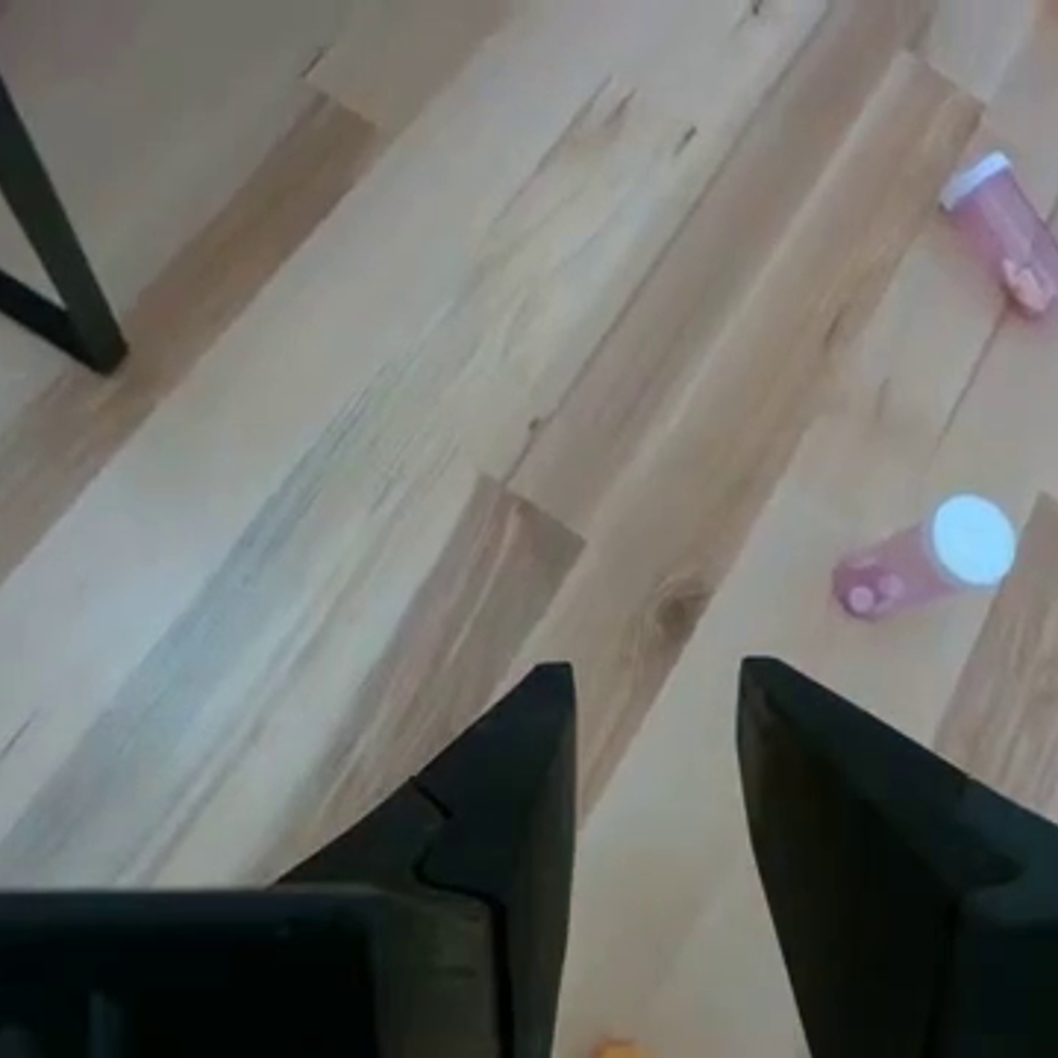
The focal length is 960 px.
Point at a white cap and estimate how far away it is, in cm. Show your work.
Pixel: (965, 530)
Endpoints: (971, 495), (971, 589)
Apparent size = 589 - 495 = 94 px
Actual size ≈ 2.7 cm
Depth = focal length · actual size / apparent size = 960 · 2.7 / 94 = 27.6 cm
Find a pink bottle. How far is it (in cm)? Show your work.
Pixel: (985, 204)
Endpoints: (966, 169), (1052, 306)
Apparent size = √((1052 - 966)² + (306 - 169)²) = 162 px
Actual size ≈ 6.3 cm
Depth = focal length · actual size / apparent size = 960 · 6.3 / 162 = 37.3 cm
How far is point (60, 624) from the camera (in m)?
0.263
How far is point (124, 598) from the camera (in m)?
0.268
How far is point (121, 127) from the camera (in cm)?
30.6
